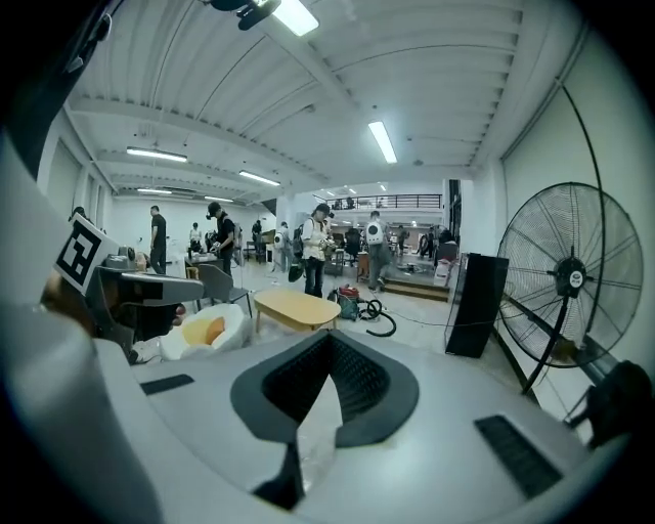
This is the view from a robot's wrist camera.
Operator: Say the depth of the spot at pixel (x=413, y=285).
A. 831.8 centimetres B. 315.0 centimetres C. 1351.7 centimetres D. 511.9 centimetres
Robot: B
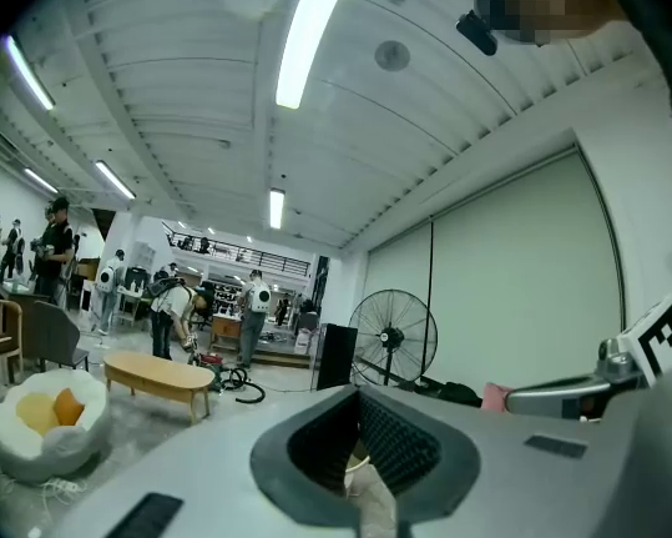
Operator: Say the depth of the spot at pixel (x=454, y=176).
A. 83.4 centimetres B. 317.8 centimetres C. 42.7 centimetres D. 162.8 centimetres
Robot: D
